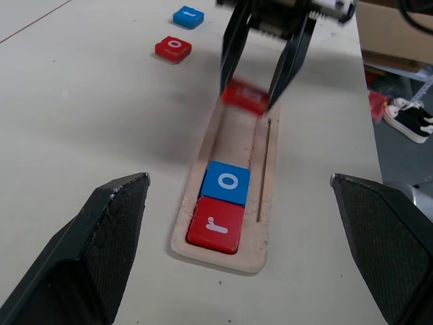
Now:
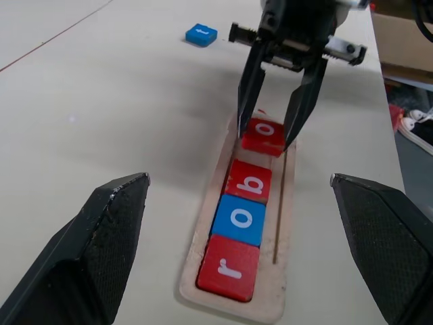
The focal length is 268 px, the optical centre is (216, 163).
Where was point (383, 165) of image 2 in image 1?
[360, 137]
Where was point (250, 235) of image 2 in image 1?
[236, 196]
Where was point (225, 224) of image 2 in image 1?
[213, 186]
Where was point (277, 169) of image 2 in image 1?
[261, 140]
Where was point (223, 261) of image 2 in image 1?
[211, 218]
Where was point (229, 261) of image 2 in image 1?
[216, 219]
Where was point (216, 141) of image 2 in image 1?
[203, 116]
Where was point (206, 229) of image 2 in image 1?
[195, 192]
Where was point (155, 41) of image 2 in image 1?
[143, 23]
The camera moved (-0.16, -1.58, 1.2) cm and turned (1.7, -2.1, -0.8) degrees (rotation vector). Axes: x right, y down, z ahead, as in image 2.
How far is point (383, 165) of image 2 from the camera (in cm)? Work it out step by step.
In image 1: (360, 137)
Lens distortion: small
With the camera's turn undone = (360, 137) rotated by (-1.7, 2.1, 0.8) degrees = (373, 147)
Shift in y = 147 − 165 = -18 px
Pixels from centre = 147 − 163 = -16 px
Depth = (focal length × move down − pixels from centre × move ahead) / shift = (268 × (-1.58) − (-16) × 1.2) / (-18) = (-423.44 − (-19.2)) / (-18) = -404.24 / (-18) = 22.5 cm
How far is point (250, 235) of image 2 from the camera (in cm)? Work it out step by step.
In image 1: (236, 196)
Lens distortion: small
With the camera's turn undone = (236, 196) rotated by (-1.7, 2.1, 0.8) degrees = (245, 205)
Shift in y = 205 − 235 = -30 px
Pixels from centre = 205 − 163 = 42 px
Depth = (focal length × move down − pixels from centre × move ahead) / shift = (268 × (-1.58) − 42 × 1.2) / (-30) = (-423.44 − 50.4) / (-30) = -473.84 / (-30) = 15.8 cm
